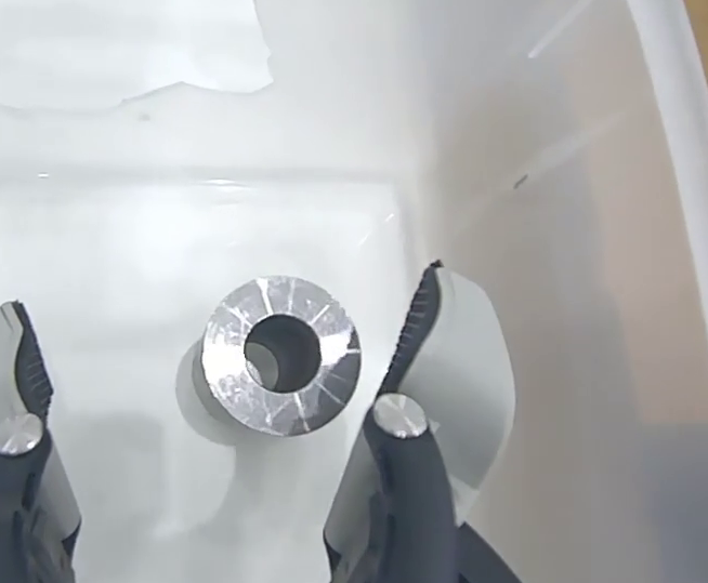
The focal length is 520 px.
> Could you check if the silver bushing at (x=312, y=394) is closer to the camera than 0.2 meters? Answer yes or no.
yes
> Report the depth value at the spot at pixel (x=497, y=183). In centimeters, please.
~15.6 centimeters
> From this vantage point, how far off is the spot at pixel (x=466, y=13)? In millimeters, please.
~123 millimeters
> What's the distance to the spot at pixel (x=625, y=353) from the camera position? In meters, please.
~0.120 meters
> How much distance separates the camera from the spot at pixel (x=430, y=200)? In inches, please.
~7.4 inches
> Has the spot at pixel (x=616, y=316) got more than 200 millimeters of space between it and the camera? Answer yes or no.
no
